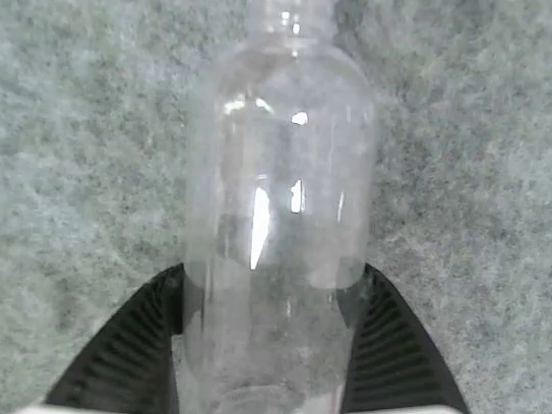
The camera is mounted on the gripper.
**Say the depth of the spot at <504, 77>. Use cm.**
12 centimetres

**Is the spot at <542, 184> or is the spot at <103, 6> the farther one from the camera?**
the spot at <542, 184>

**Guess how far the spot at <239, 295> is from the lens. Use cm.**
12 centimetres

